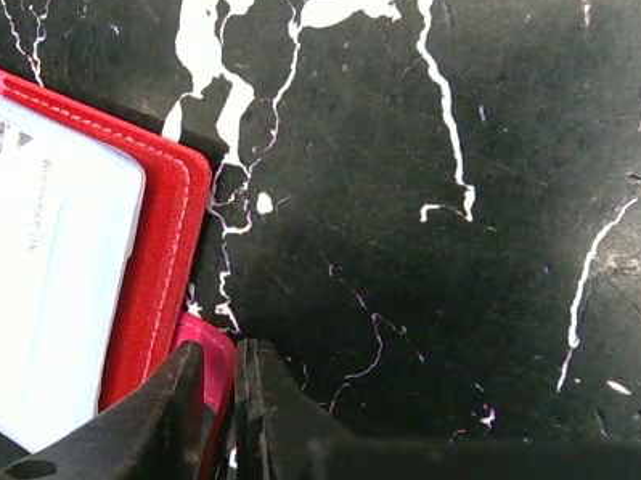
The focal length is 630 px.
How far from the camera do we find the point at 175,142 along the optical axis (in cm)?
14.2

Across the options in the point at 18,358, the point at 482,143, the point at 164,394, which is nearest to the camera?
the point at 164,394

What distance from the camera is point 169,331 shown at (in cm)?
15.0

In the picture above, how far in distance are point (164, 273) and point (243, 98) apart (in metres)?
0.044

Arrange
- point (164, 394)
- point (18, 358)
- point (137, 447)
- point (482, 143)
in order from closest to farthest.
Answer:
point (137, 447) → point (164, 394) → point (482, 143) → point (18, 358)

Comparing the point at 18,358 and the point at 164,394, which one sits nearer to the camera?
the point at 164,394

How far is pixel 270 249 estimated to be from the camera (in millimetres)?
142

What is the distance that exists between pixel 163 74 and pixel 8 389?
0.098 m

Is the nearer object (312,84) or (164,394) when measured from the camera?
(164,394)

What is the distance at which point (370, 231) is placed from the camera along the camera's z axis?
133 millimetres

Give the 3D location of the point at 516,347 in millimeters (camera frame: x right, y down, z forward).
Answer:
(39, 22, 130)

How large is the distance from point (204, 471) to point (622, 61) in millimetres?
122

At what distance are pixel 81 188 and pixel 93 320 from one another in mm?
33

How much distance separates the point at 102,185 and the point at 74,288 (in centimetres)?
2.8

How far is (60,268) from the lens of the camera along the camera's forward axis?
0.493 feet

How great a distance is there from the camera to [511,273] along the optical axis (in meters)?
0.126

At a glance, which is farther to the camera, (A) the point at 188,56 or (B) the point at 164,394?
(A) the point at 188,56

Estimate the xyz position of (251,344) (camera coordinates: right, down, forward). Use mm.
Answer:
(-15, 23, 135)

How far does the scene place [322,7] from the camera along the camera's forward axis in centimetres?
12.4

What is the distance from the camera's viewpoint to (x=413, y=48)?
0.397ft

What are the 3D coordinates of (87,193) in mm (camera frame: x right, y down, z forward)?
(-54, -11, 143)

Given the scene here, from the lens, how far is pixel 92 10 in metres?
0.140

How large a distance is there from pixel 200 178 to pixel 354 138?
0.035 meters
